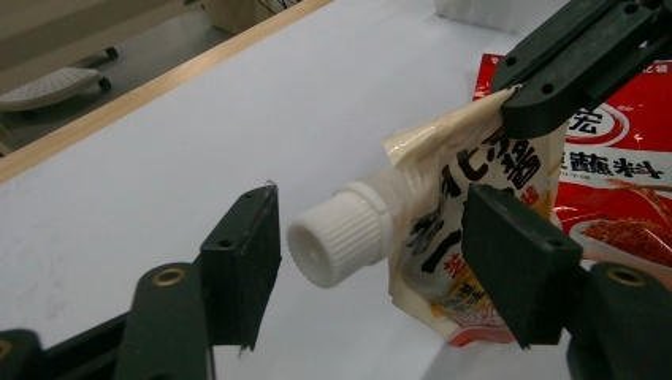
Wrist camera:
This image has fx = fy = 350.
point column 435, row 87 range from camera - 35.2 centimetres.
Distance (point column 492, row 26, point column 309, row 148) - 28.6 centimetres.
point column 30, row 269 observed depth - 25.7 centimetres.
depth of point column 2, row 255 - 26.9 centimetres.
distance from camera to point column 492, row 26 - 41.4 centimetres.
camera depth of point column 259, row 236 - 8.2 centimetres.
